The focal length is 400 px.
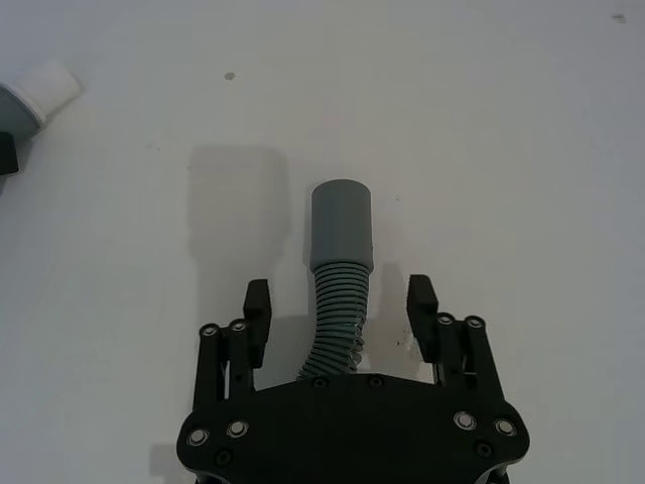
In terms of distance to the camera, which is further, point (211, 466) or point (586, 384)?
point (586, 384)

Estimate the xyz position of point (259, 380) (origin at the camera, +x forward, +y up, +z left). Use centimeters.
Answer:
(15.7, -5.5, 2.6)

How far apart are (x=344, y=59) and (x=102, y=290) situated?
164 millimetres

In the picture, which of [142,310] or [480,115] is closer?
[142,310]

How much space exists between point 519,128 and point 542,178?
30 mm

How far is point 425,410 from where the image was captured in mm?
108

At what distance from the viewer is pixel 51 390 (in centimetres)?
15.0

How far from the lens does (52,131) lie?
187mm

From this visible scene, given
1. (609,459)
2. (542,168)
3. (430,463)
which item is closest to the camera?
(430,463)

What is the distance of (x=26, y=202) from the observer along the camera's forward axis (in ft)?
0.568

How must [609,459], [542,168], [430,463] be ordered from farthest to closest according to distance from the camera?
[542,168] → [609,459] → [430,463]

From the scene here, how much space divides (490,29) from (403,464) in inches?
9.22

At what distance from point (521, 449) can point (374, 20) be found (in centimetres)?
21.8

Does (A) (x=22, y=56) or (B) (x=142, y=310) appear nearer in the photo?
(B) (x=142, y=310)

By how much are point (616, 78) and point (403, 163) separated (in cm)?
14.1

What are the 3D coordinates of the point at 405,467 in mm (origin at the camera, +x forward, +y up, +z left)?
(94, -54, -19)

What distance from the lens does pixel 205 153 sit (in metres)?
0.187

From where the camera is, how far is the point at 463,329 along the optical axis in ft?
0.479

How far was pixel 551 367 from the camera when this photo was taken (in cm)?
16.2

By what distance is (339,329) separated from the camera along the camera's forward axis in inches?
5.96

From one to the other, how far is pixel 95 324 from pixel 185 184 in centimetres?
7.0

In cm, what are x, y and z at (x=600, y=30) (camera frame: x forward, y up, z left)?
(23.4, 12.6, -16.4)

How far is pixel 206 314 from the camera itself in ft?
0.532
